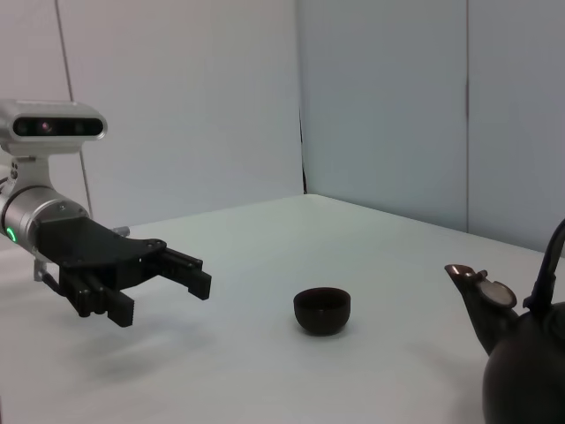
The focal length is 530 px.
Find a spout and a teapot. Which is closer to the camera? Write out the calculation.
Spout: at (489, 300), depth ≈ 31.8 cm
Teapot: at (524, 346), depth ≈ 27.2 cm
Depths: 27.2 < 31.8
Answer: teapot
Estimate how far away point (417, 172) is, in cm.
80.0
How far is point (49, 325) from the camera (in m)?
0.522
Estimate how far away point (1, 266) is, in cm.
71.9
